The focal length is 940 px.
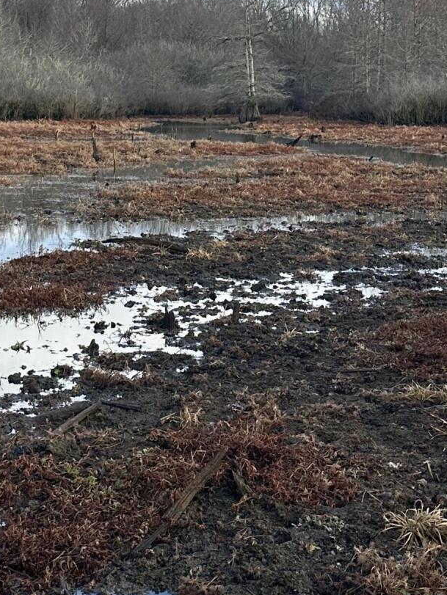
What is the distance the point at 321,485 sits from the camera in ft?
18.7

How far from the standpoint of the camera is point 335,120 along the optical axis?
52.8 meters

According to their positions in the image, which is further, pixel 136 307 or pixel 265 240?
pixel 265 240

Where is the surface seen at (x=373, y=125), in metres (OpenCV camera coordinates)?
(7.76, -8.98, 48.74)

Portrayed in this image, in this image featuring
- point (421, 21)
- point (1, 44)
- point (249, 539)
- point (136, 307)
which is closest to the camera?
point (249, 539)

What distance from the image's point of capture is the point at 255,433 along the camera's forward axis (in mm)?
6387

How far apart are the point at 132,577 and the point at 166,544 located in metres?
0.34

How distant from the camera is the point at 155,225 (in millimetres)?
16037

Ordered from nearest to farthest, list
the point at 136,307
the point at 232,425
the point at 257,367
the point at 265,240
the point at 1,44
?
the point at 232,425, the point at 257,367, the point at 136,307, the point at 265,240, the point at 1,44

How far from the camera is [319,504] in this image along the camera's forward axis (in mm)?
5550

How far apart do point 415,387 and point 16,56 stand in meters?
45.2

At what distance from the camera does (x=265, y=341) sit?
8.88m

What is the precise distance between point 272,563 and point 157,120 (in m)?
49.7

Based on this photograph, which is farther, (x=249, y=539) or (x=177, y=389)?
(x=177, y=389)

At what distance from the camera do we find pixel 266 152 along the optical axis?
1248 inches

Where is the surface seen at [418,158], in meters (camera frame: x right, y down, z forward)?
(6.36, -4.60, 30.92)

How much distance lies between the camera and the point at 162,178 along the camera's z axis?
23312 mm

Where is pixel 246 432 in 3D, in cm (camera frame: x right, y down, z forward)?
(14, 88, 637)

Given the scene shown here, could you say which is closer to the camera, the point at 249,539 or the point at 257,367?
the point at 249,539

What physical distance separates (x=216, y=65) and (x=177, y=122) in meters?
11.2

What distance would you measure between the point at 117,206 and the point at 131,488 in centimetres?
1290

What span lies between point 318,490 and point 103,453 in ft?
4.74

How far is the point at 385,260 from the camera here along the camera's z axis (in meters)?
13.2
